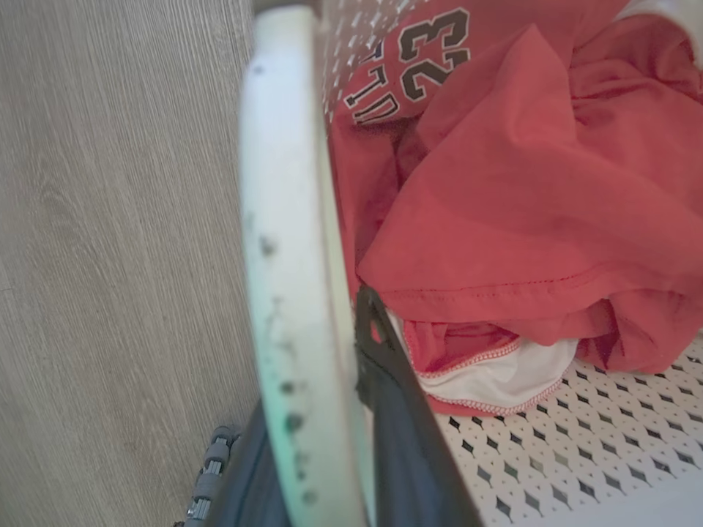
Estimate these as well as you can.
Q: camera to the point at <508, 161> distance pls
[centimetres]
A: about 11.6 centimetres
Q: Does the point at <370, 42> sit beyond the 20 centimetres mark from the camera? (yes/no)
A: no
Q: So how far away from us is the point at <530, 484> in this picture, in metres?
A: about 0.145 metres
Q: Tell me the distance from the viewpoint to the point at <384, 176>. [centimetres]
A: about 16.6 centimetres
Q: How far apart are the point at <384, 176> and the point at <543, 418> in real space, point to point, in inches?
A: about 5.6 inches
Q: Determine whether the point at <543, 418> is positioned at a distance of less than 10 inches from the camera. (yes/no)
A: yes
